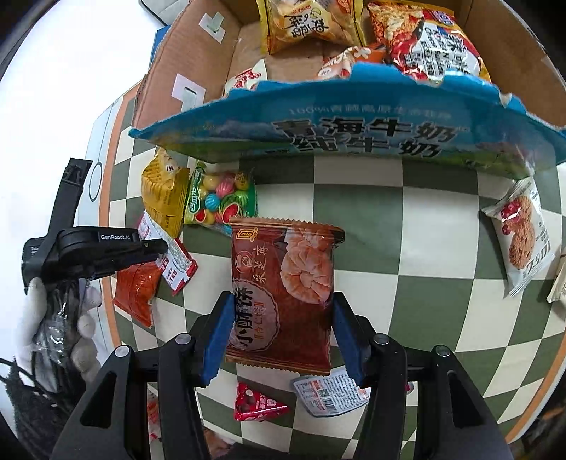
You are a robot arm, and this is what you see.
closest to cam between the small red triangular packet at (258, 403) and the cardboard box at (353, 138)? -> The cardboard box.
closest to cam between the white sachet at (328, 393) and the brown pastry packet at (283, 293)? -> The brown pastry packet.
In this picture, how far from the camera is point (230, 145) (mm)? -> About 159 millimetres.
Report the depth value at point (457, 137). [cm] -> About 8.8 centimetres.
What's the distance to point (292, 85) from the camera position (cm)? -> About 7.5 centimetres.
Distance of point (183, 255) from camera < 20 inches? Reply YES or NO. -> YES.
